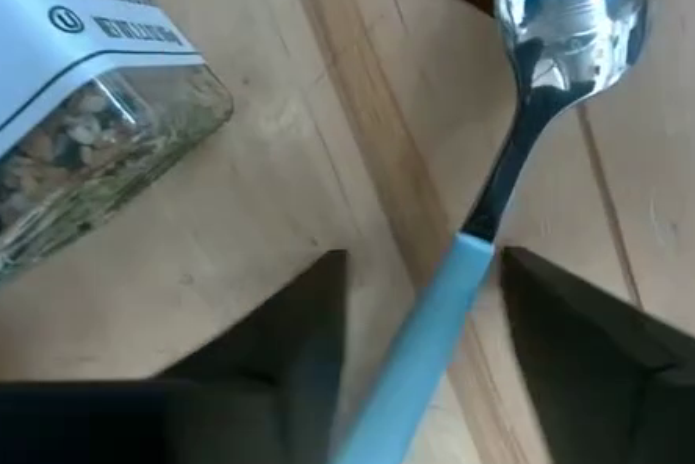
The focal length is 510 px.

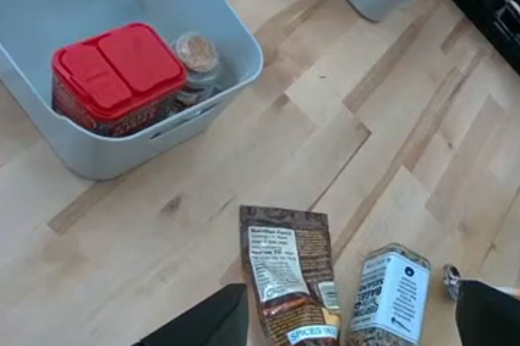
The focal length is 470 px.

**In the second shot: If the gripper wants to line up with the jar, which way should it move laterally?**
Right.

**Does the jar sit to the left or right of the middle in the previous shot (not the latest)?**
Left.

